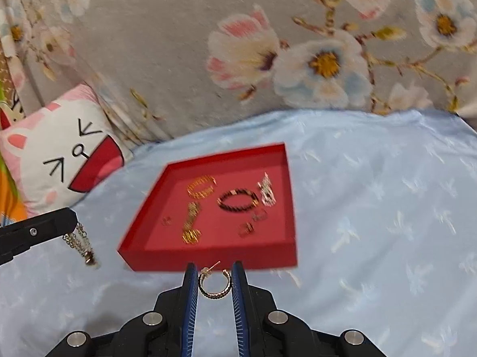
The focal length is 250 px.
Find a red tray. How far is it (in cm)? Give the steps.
Pixel: (214, 223)
Opposite edges: (134, 220), (292, 204)
Size in pixels = √((292 − 134)² + (220 − 204)²) = 159 px
Actual size ≈ 25.2 cm
Depth = focal length × actual size / size in pixels = 250 × 25.2 / 159 = 39.6 cm
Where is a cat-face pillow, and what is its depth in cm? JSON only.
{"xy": [58, 152], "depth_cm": 56.5}
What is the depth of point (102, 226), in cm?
49.2
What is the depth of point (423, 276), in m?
0.209
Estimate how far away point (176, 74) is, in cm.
53.7
